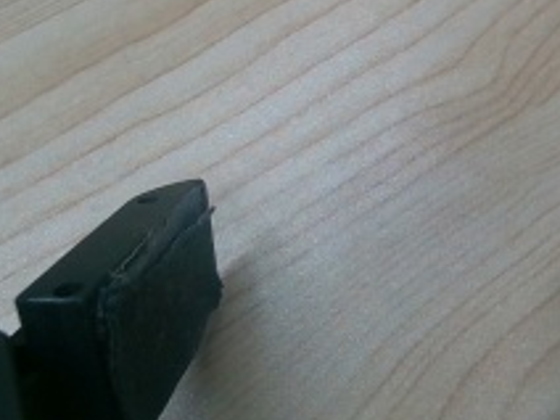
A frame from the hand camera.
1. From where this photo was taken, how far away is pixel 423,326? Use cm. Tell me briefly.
From where the picture was taken, pixel 423,326 is about 9.6 centimeters away.
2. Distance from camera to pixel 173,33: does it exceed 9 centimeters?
Yes
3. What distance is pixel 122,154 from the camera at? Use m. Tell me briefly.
In this image, the depth of pixel 122,154 is roughly 0.123 meters.
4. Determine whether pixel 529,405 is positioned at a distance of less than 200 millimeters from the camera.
Yes
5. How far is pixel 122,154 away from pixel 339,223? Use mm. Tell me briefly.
The distance of pixel 122,154 from pixel 339,223 is about 46 millimeters.
